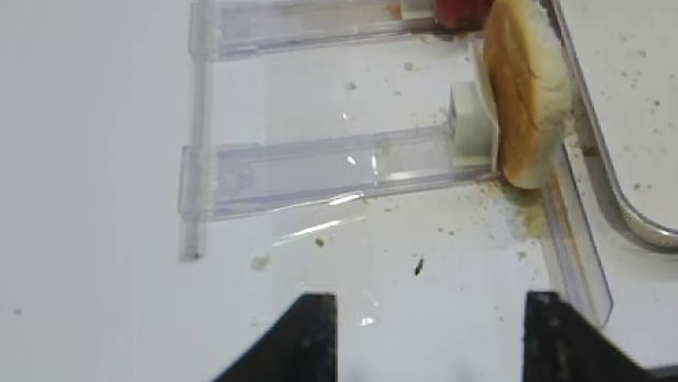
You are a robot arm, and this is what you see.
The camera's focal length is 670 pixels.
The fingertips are 6 in off the tabletop.
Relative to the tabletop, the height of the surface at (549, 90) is 3 in.
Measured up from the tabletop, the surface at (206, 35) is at 0 in.
